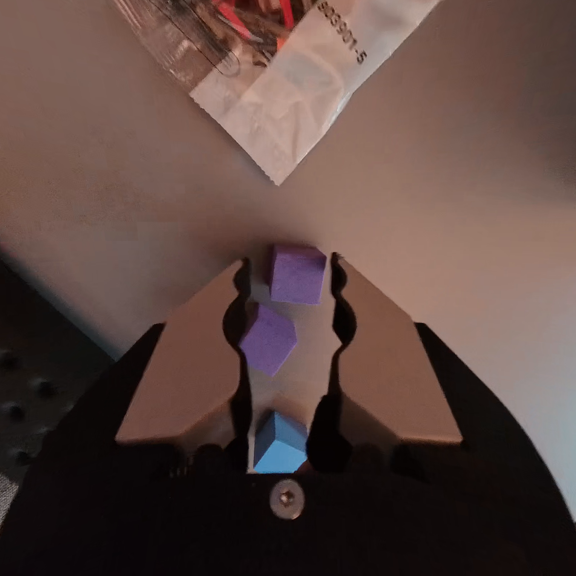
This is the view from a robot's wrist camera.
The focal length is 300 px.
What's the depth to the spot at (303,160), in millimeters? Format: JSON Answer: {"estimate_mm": 157}
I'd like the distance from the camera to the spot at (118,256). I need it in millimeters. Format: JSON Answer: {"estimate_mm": 163}
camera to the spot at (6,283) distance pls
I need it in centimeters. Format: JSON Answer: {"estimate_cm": 15.1}
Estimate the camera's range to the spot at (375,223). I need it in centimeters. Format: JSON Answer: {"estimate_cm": 16.7}
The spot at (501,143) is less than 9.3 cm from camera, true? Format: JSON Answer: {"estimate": false}
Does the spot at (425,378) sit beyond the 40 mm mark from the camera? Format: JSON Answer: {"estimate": true}
